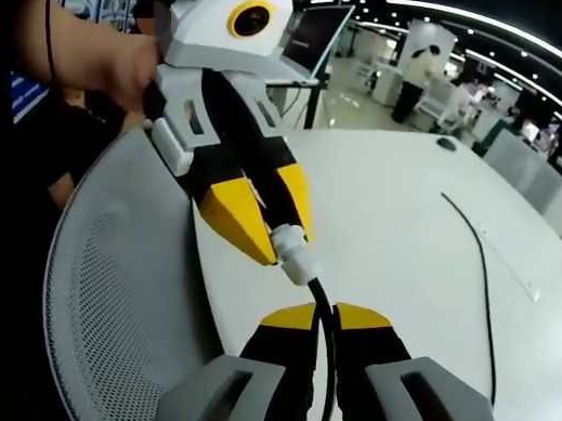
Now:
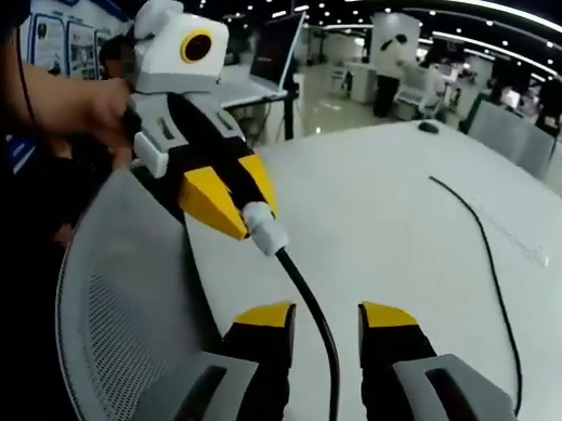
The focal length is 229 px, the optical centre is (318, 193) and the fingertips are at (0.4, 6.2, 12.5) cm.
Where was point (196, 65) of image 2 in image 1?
[245, 41]
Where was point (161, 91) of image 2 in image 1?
[196, 66]
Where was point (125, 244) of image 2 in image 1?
[127, 212]
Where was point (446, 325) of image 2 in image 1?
[434, 341]
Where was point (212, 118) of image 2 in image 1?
[253, 108]
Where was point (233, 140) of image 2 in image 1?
[274, 140]
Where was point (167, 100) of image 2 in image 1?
[201, 78]
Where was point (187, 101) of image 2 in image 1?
[227, 82]
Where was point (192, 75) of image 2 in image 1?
[236, 51]
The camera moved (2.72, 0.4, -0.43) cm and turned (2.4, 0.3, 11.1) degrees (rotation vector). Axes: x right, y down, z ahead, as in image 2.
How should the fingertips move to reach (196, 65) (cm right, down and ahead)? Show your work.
Same point in image 1: (245, 41)
Lens distortion: too large to triangulate
Estimated depth ≈ 14.2 cm
Right of the camera ≈ -9.6 cm
Down from the camera ≈ -10.1 cm
From the fingertips = (right, down, depth) - fingertips = (-9.6, -10.1, 14.2) - (0.4, 6.2, 12.5) = (-10.0, -16.3, 1.7) cm
Would the fingertips close on that exact spot? no
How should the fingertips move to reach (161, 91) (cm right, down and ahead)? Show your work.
Same point in image 1: (196, 66)
Lens distortion: too large to triangulate
Estimated depth ≈ 13.1 cm
Right of the camera ≈ -11.8 cm
Down from the camera ≈ -7.7 cm
From the fingertips = (right, down, depth) - fingertips = (-11.8, -7.7, 13.1) - (0.4, 6.2, 12.5) = (-12.2, -13.9, 0.6) cm
Would the fingertips close on that exact spot? no
